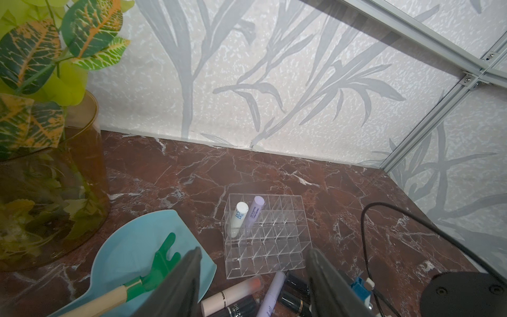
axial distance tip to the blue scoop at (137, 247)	12 cm.
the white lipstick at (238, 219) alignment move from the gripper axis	Left: 2 cm / down: 11 cm.
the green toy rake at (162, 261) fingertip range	22 cm.
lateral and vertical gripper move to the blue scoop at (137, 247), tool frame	Left: 17 cm / down: 14 cm.
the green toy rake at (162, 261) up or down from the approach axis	Down.
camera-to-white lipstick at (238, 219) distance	27 cm.
